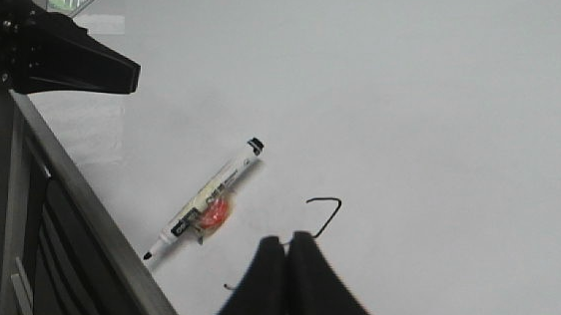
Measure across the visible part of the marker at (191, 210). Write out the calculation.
True span ≈ 13.7 cm
Edges: (144, 259), (260, 141)
Span in the image = sqrt((260 - 144)^2 + (259 - 141)^2) = 165 px
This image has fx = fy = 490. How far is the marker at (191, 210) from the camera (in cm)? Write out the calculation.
Depth = focal length * true span / span in the image = 490 * 13.7 / 165 = 40.7 cm
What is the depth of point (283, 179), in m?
0.416
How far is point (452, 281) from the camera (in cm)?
30.5
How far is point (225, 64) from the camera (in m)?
0.564
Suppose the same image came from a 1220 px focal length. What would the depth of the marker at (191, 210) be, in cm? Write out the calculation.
Depth = focal length * true span / span in the image = 1220 * 13.7 / 165 = 101.3 cm
